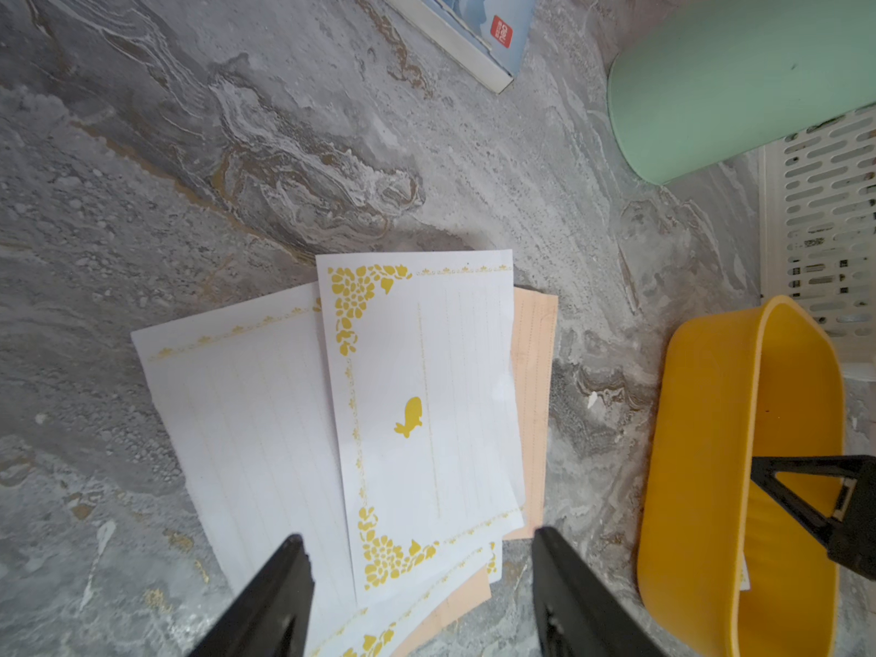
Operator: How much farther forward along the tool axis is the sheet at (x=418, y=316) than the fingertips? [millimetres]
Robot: 102 millimetres
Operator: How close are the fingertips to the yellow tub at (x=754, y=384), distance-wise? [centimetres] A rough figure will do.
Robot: 24 centimetres
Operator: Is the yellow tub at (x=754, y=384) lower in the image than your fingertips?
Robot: no
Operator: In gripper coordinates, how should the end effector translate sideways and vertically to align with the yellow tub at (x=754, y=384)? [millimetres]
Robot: right by 201 millimetres / down by 37 millimetres
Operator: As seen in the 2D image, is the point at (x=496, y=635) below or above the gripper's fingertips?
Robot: below
